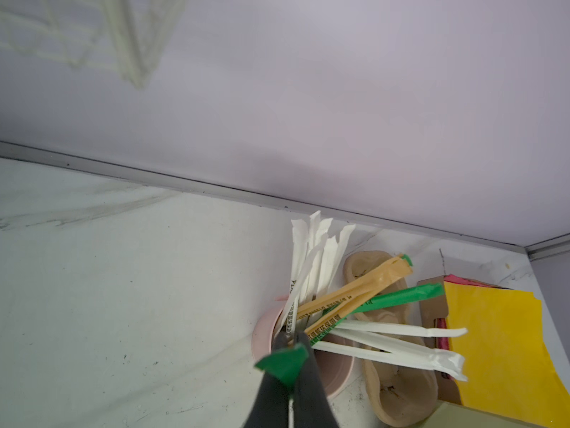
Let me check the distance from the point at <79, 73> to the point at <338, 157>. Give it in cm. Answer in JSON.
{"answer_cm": 32.3}
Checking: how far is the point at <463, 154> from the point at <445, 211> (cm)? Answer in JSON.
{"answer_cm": 17.3}
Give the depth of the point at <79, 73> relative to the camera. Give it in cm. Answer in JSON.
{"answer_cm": 26.9}
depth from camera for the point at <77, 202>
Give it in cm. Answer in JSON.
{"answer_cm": 35.0}
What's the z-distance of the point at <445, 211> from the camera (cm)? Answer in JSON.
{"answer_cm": 47.5}
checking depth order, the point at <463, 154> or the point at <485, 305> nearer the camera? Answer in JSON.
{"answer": "point at <463, 154>"}
